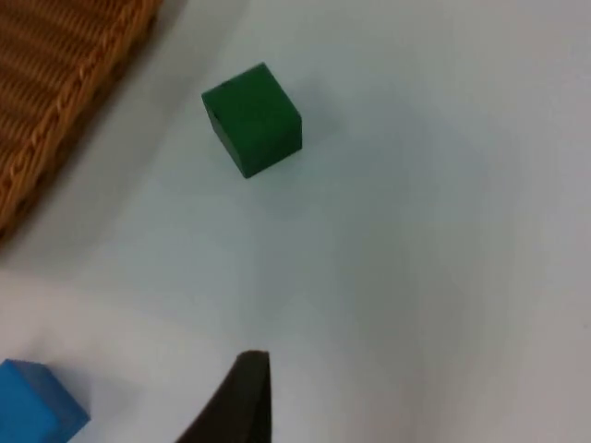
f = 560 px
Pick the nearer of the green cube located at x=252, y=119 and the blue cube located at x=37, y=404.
The blue cube.
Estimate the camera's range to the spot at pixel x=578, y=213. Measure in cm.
About 39.3 cm.
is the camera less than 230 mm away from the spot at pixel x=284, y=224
No.
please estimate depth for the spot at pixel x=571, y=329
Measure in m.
About 0.370 m.
